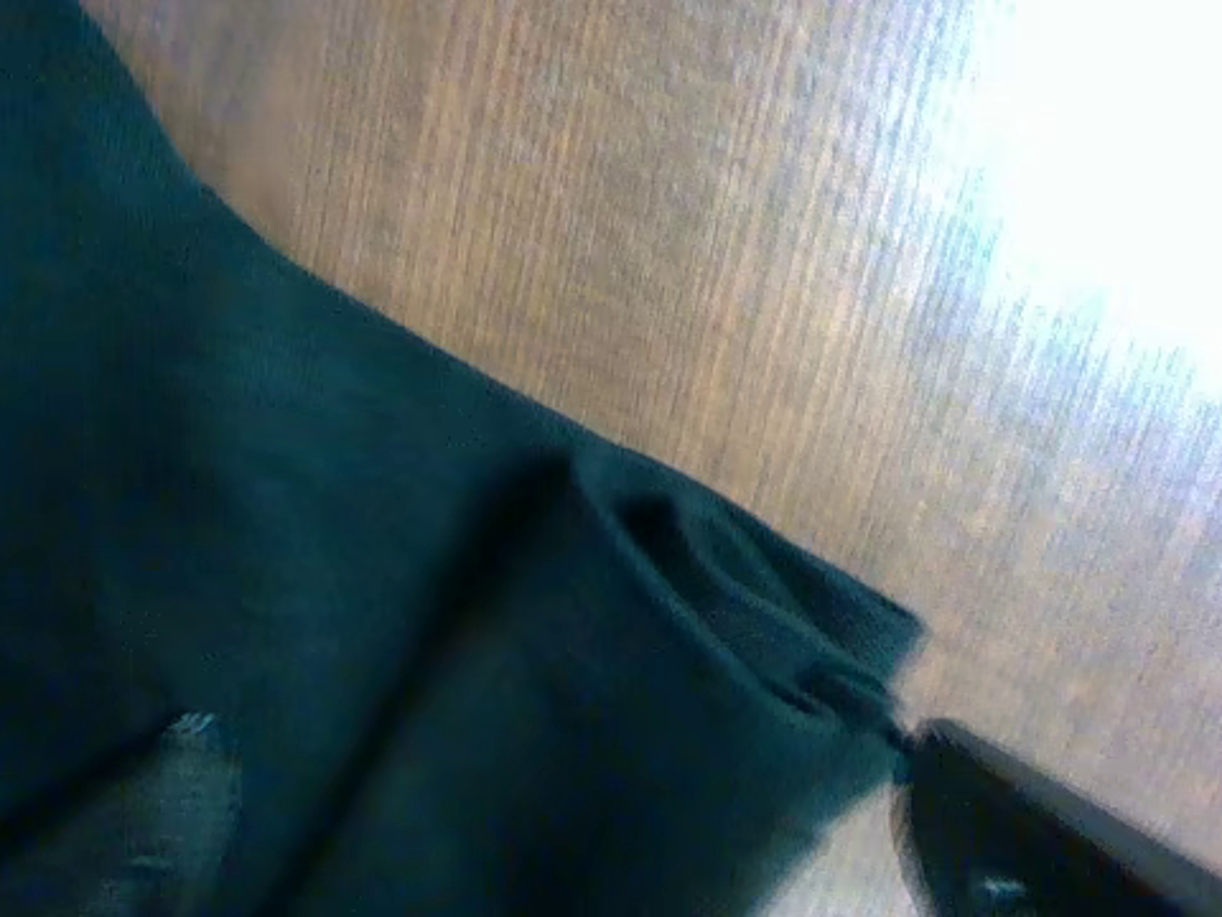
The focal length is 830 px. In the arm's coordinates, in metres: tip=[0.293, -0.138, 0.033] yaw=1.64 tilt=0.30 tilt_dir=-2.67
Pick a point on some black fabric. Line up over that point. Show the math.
Black fabric: at (146, 495)
Going straight down, the gripper lands at: (583, 660)
Error right in the image ≈ -0.078 m
Error up in the image ≈ 0.019 m
Image right, in the arm's axes = (cos(yaw), sin(yaw)) = (cos(1.64), sin(1.64)) = (-0.069, 0.998)
Image up, in the arm's axes = (-sin(yaw), cos(yaw)) = (-0.998, -0.069)
Move = error right * image right + error up * image up = -0.078 * (-0.069, 0.998) + 0.019 * (-0.998, -0.069) = (-0.014, -0.079) m
New position = tip + move = (0.293, -0.138) + (-0.014, -0.079) = (0.279, -0.217) m
Length of the move = sqrt((-0.014)^2 + (-0.079)^2) = 0.080 m
Lined up before moving (within 0.02 m)? 0.080 >= 0.02, so no
